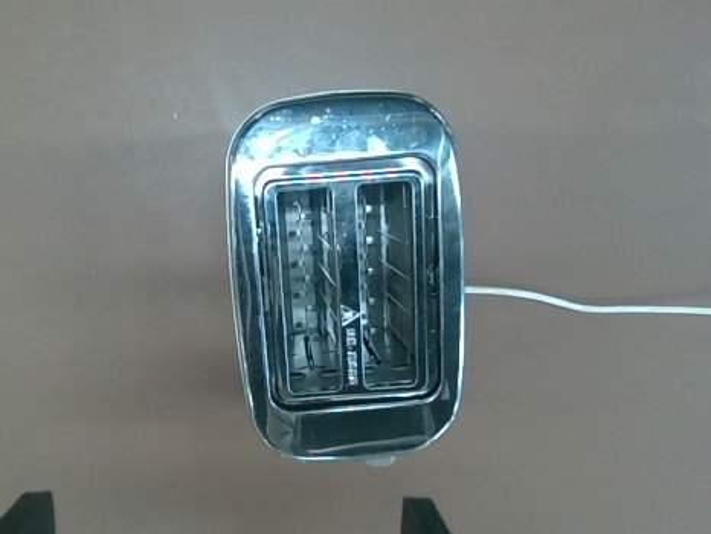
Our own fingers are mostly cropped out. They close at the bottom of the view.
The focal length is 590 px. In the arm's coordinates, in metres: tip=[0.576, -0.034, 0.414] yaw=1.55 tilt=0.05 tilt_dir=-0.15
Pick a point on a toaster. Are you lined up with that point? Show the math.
Toaster: at (347, 278)
Where the gripper would land: (254, 326)
Offset right in the image ≈ 0.062 m
Offset up in the image ≈ 0.031 m
Image right, in the arm's axes = (cos(yaw), sin(yaw)) = (cos(1.55), sin(1.55)) = (0.021, 1.000)
Image up, in the arm's axes = (-sin(yaw), cos(yaw)) = (-1.000, 0.021)
Move = offset right × image right + offset up × image up = 0.062 × (0.021, 1.000) + 0.031 × (-1.000, 0.021) = (-0.030, 0.063) m
New position = tip + move = (0.576, -0.034) + (-0.030, 0.063) = (0.546, 0.029) m
Distance to move = √((-0.030)² + 0.063²) = 0.070 m
Lined up (within 0.02 m)? 0.070 ≥ 0.02, so no
